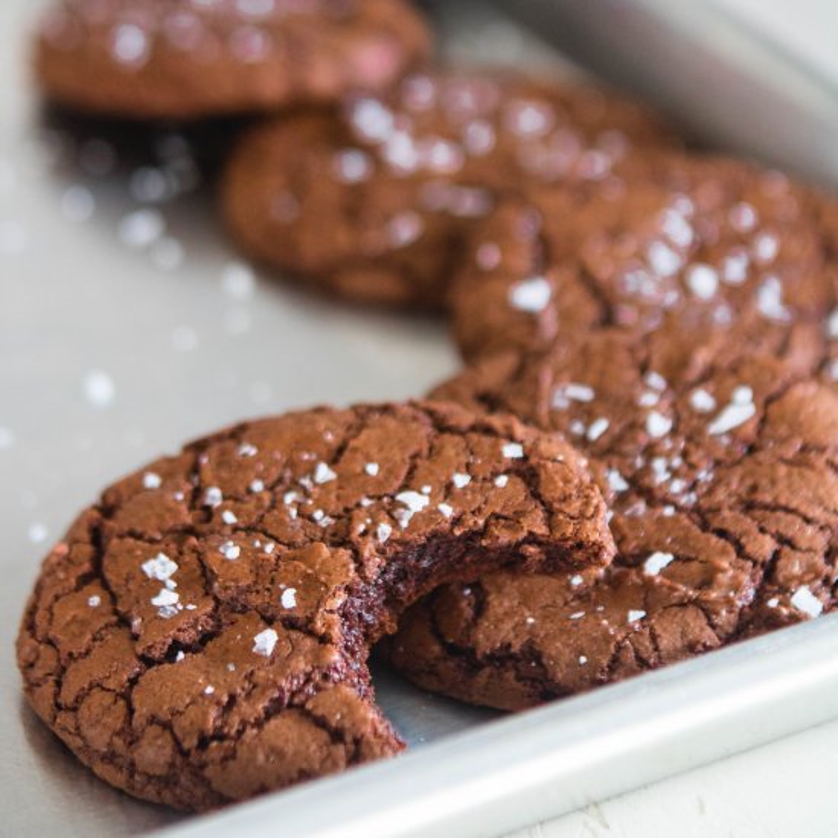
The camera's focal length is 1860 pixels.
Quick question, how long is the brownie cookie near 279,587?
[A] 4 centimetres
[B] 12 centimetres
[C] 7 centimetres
C
